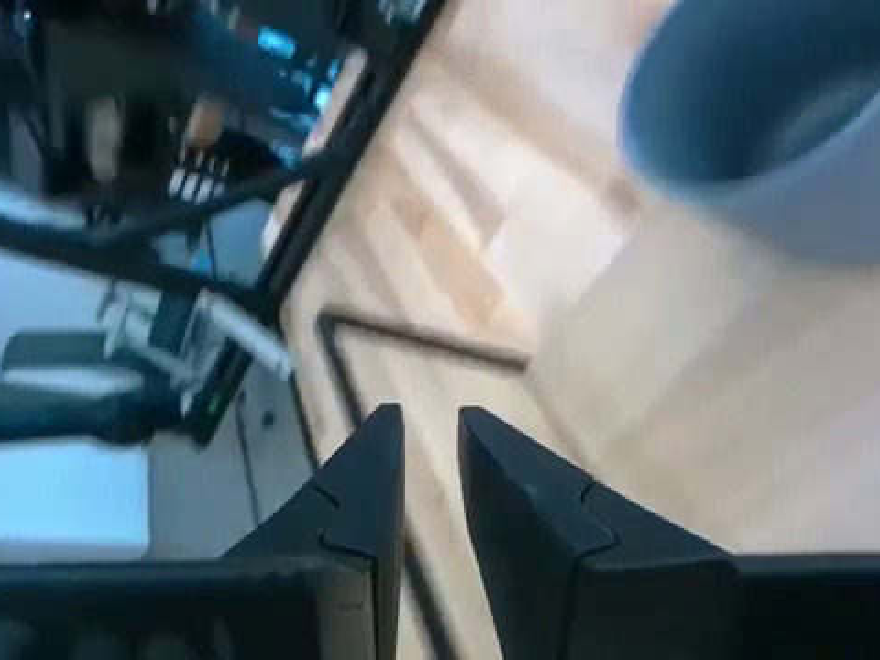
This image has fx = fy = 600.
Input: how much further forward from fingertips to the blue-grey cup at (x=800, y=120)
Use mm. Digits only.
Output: 155
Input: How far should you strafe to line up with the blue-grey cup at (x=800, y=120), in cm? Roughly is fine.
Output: right: 15
